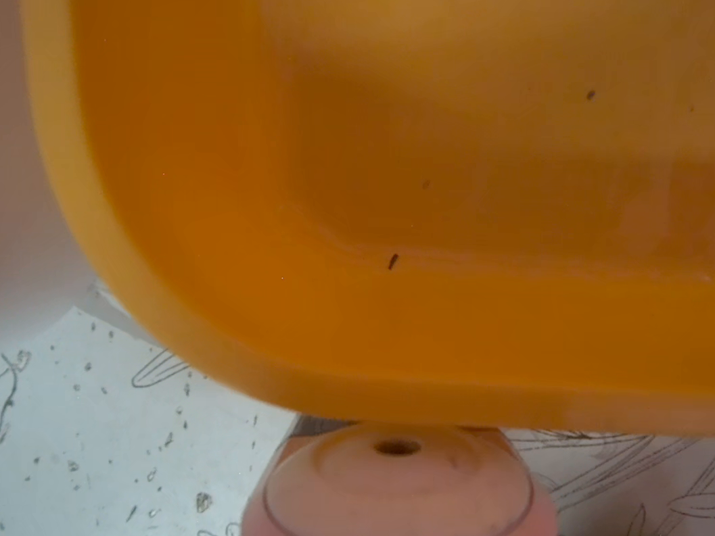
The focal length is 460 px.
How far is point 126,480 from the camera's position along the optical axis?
154 millimetres

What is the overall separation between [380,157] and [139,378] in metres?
0.102

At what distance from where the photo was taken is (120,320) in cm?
15.3

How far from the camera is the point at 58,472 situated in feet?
0.510

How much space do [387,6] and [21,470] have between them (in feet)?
0.589

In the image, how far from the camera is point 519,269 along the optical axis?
13.9 centimetres

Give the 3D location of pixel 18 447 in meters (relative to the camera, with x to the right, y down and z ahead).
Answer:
(-0.110, 0.055, 0.156)

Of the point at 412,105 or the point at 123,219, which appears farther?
the point at 412,105

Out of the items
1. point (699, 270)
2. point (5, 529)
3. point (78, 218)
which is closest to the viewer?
point (78, 218)

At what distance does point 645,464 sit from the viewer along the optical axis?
0.142 meters

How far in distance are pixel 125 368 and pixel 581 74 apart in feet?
0.548

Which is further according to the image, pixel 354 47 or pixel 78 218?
pixel 354 47

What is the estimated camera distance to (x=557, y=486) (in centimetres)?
14.5

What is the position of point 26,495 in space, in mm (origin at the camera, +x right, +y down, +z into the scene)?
(-108, 71, 156)

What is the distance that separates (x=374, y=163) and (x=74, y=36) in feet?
0.268

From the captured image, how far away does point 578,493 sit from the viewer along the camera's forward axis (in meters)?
0.144

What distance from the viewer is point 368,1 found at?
141 mm

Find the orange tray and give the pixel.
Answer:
(396, 386)
